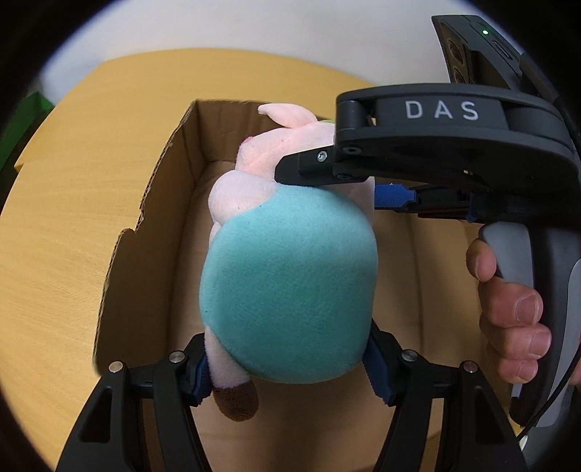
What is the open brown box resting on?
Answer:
The box is on a light wooden surface.
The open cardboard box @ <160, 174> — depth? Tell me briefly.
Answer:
That's 5.3 inches.
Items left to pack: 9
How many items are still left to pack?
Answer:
There are 9 items left to pack.
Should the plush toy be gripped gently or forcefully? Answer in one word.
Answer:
Gently
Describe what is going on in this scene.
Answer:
A hand-held gripper with black parts is positioned over a plush toy with a teal body and pink parts. Below the toy is an open brown box on a light wooden surface. A person's fingers are visible on the right, holding the device.
